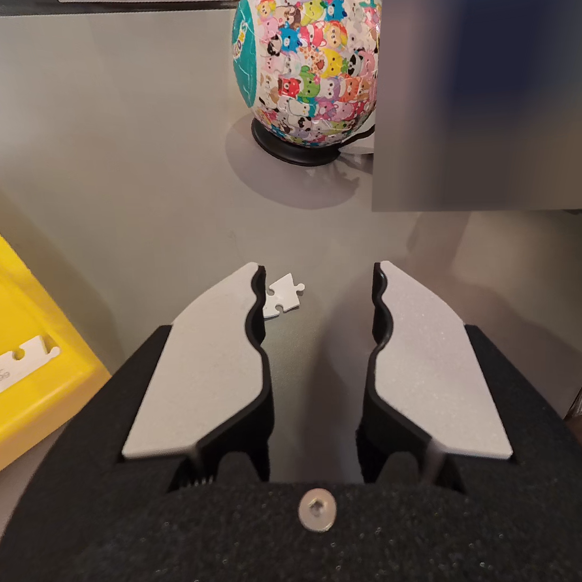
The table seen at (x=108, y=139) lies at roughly 27.3cm from the camera.
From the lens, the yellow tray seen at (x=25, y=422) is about 12.9cm away.
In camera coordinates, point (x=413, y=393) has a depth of 6.9cm.
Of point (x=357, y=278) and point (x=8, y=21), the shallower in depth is point (x=357, y=278).
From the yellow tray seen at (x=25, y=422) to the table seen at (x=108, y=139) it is 22.9cm.
